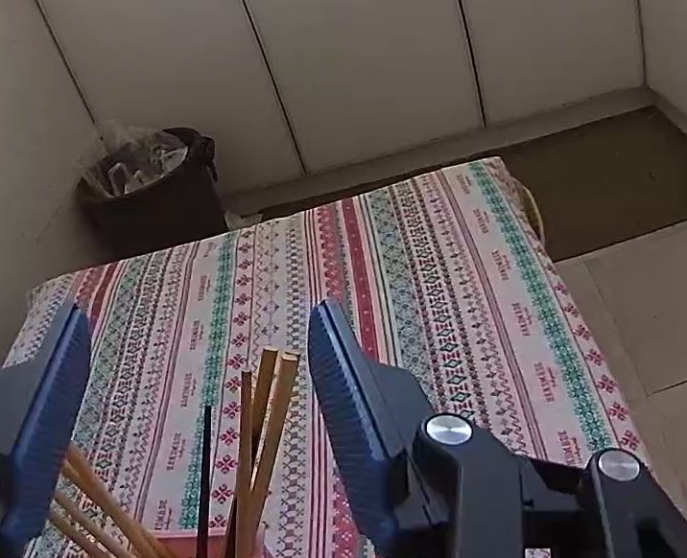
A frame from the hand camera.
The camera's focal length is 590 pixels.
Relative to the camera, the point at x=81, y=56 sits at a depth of 41.3 inches.
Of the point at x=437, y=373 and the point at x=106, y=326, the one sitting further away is the point at x=106, y=326.
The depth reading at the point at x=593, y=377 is 17.4 inches.
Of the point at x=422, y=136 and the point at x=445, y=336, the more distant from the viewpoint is the point at x=422, y=136.
